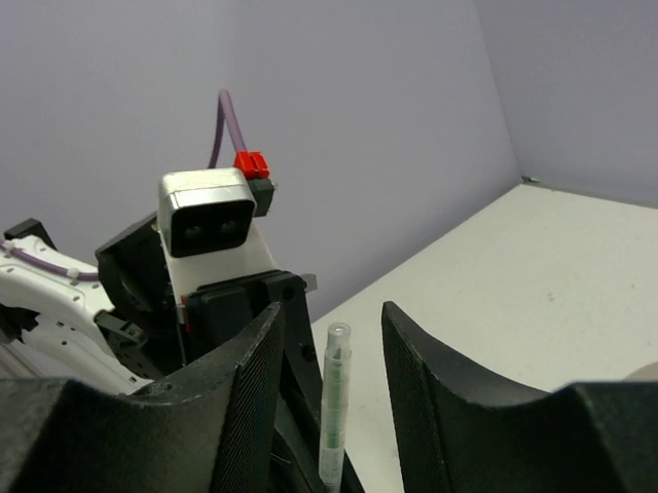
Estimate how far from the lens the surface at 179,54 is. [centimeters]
I'd estimate 63.5 centimeters.
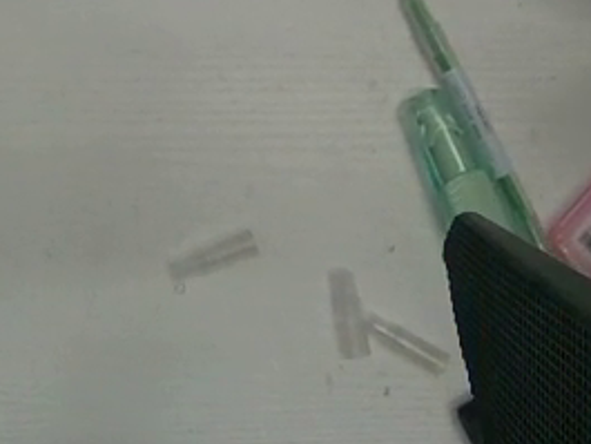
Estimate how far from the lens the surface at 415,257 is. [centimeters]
I'd estimate 36.0 centimeters.
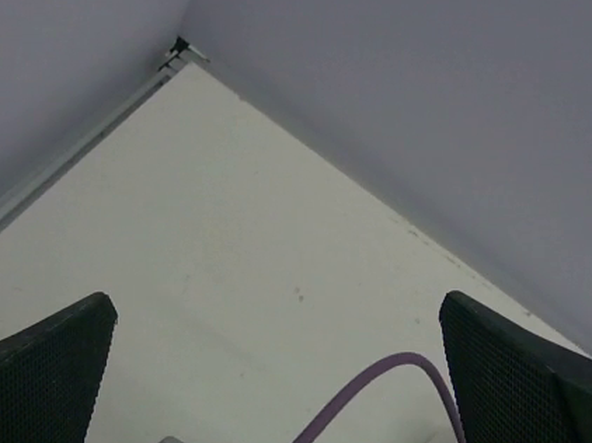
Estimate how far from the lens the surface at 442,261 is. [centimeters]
I'd estimate 83.9 centimeters.
